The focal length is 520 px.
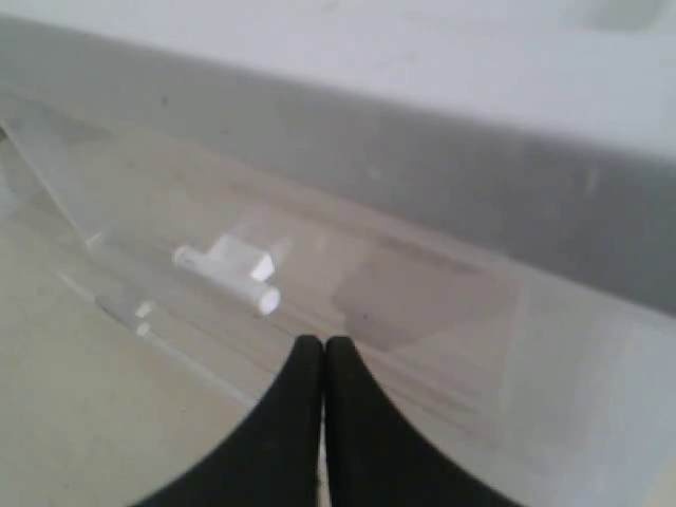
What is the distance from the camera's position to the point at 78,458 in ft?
0.957

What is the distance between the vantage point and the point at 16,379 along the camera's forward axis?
33.4 cm

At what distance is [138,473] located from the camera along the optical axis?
281 mm

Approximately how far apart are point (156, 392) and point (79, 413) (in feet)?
0.150

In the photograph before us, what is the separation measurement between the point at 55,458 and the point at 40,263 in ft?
0.559

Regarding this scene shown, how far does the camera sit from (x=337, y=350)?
0.348ft

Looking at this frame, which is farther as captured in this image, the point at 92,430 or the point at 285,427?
the point at 92,430

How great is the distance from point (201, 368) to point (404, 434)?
0.268 meters

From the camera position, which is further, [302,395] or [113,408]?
[113,408]

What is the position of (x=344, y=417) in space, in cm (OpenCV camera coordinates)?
(0.1, 2.9, 8.2)

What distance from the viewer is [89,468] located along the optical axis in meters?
0.287

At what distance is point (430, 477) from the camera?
6.5cm

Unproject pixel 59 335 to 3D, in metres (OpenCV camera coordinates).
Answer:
(-0.187, 0.070, 0.356)

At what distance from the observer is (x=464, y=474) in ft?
0.219

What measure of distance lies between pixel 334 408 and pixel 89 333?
0.317 metres

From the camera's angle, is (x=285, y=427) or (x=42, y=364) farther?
(x=42, y=364)

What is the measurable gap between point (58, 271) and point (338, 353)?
0.360 m

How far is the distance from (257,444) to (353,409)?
17 mm

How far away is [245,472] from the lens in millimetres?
66

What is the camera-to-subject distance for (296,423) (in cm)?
8.0

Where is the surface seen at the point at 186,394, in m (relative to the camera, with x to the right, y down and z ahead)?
(-0.089, 0.096, 0.311)
